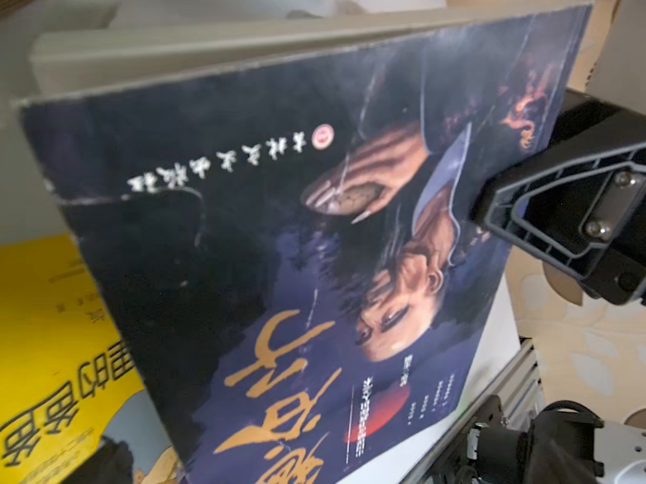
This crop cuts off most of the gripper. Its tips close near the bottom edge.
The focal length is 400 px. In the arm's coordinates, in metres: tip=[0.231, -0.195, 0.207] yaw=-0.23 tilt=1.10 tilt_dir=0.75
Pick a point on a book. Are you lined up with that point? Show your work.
Book: pixel (266, 183)
Spot straight below the gripper: (200, 447)
Error right in the picture ≈ -0.026 m (measured parallel to the ground, though from here the point appears right of the landing spot)
Error up in the picture ≈ 0.059 m
Picture right, in the arm's axes = (cos(yaw), sin(yaw)) = (cos(-0.23), sin(-0.23)) = (0.974, -0.228)
Picture up, in the arm's axes = (-sin(yaw), cos(yaw)) = (0.228, 0.974)
Move = error right × picture right + error up × picture up = -0.026 × (0.974, -0.228) + 0.059 × (0.228, 0.974) = (-0.012, 0.063) m
Goal = tip + move = (0.231, -0.195) + (-0.012, 0.063) = (0.219, -0.132) m
Distance to move = √((-0.012)² + 0.063²) = 0.064 m
Lined up (within 0.02 m)? 0.064 ≥ 0.02, so no
